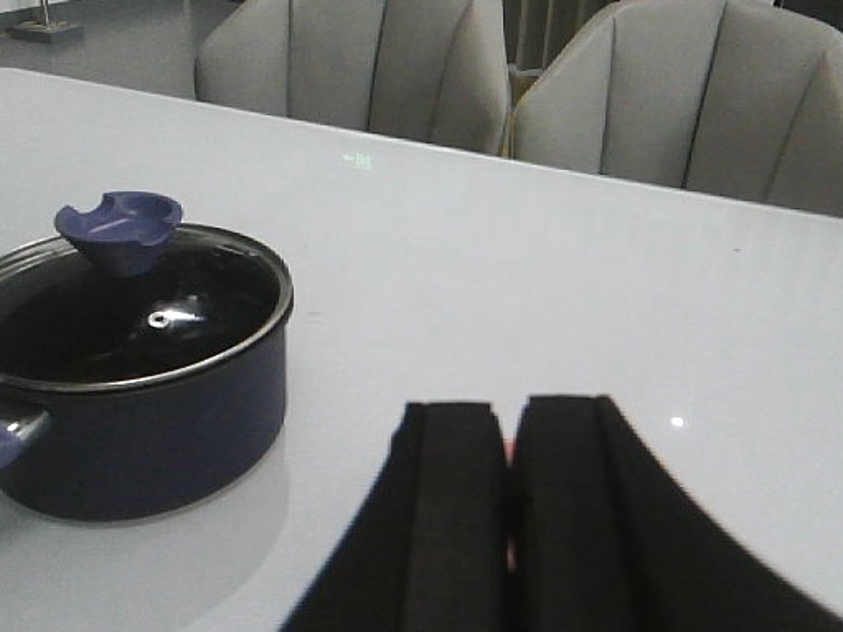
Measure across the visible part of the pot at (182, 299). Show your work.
Physical size ~ 17.0 cm
Edges: (129, 192), (129, 517)
Size in the image = 517 - 192 = 325 px
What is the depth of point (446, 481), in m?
0.102
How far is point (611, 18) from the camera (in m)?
1.134
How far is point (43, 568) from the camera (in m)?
0.392
